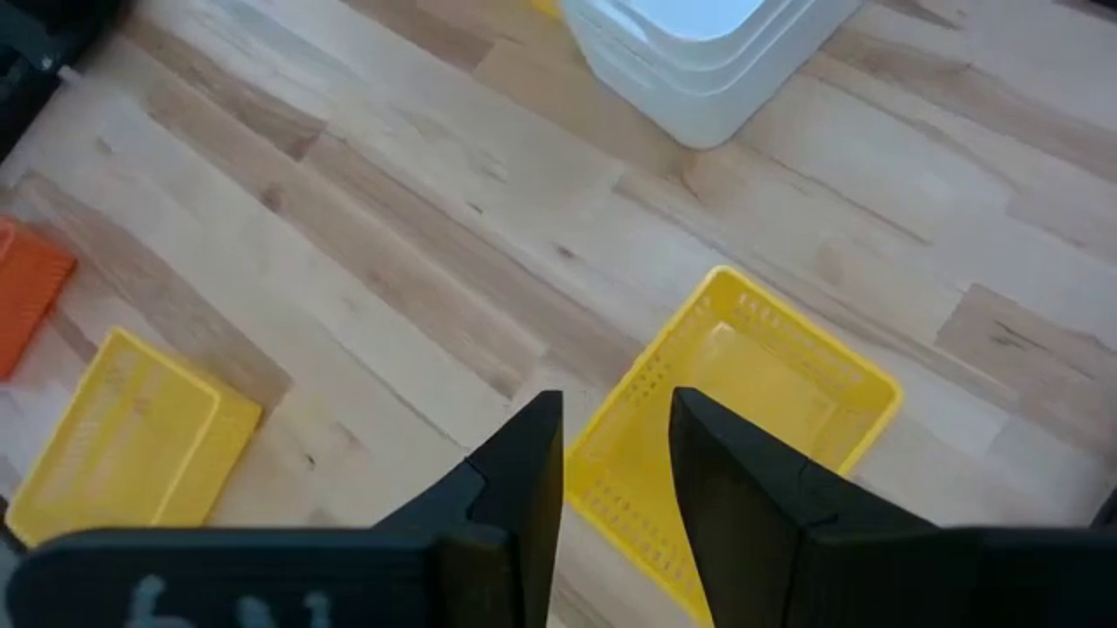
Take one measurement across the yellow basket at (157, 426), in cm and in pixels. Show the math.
Physical span ≈ 12.1 cm
Edges: (58, 427), (208, 510)
Apparent span = sqrt((208 - 58)^2 + (510 - 427)^2) = 171 px
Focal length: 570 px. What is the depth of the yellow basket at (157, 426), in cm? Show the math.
Distance from the camera = focal length * physical span / apparent span = 570 * 12.1 / 171 = 40.3 cm
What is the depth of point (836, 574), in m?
0.05
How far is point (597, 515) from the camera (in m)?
0.30
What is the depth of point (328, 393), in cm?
41.6
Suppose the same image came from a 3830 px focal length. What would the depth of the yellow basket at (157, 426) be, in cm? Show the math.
Distance from the camera = focal length * physical span / apparent span = 3830 * 12.1 / 171 = 271.0 cm
